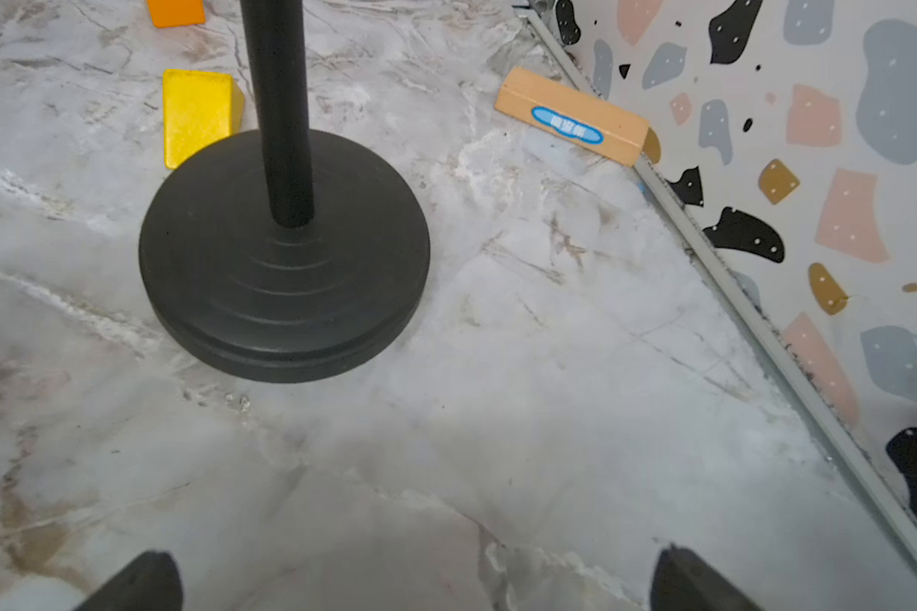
The distance separating the black stand at x=287, y=255 from the fingertips is 4.8 in.
The left/right displacement of the yellow block at x=202, y=95 relative to the tool tip is 4.0 in to the left.
Relative to where the jaws point in the wrist view, the yellow block at x=202, y=95 is 2.3 in up.
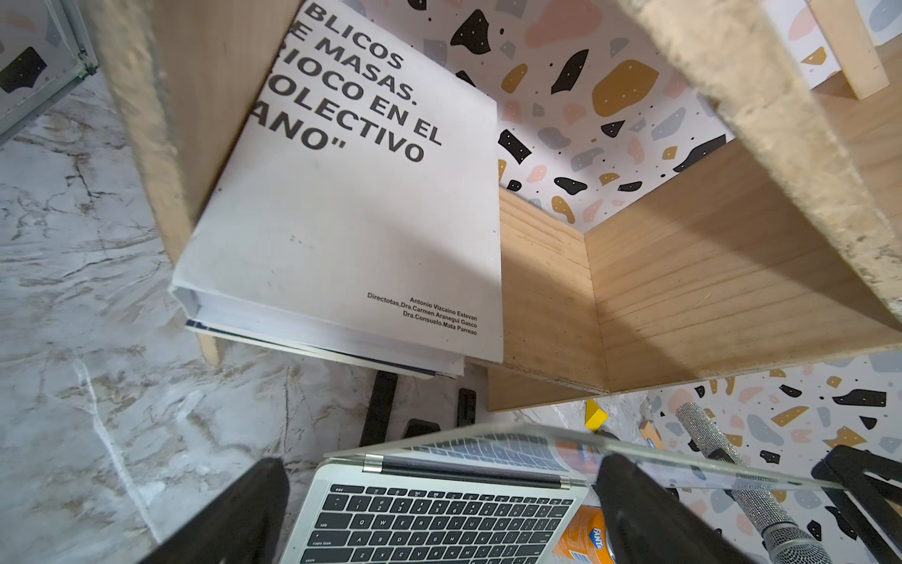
The distance separating the white book at x=339, y=259 from the fingertips is 3.9 in.
